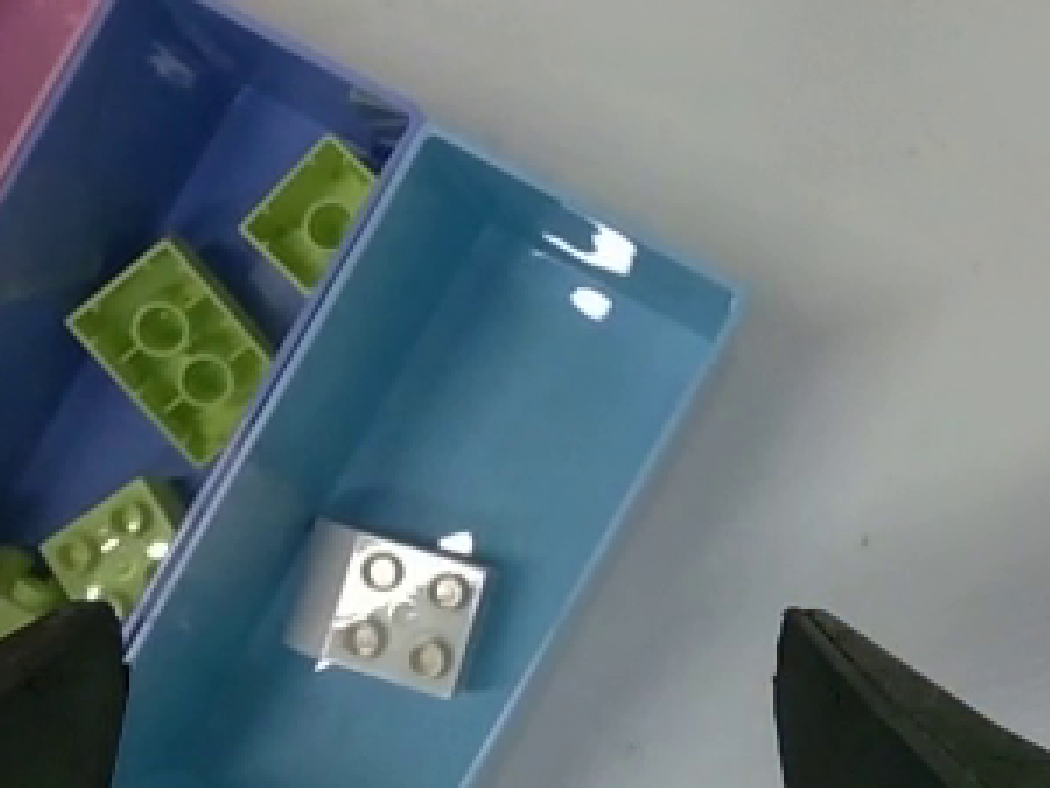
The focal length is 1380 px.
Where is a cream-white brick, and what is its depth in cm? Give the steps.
Pixel: (397, 607)
Endpoints: (299, 588), (475, 636)
Span in the image = √((475 - 299)² + (636 - 588)²) = 182 px
Real span ≈ 4.5 cm
Depth = focal length × real span / span in the image = 1380 × 4.5 / 182 = 34.1 cm
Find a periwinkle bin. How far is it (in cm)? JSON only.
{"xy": [64, 159], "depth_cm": 29.8}
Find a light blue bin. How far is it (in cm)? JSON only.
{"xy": [498, 372], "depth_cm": 33.6}
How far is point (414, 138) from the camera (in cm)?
27.4
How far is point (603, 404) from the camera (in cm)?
33.1
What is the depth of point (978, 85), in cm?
32.9
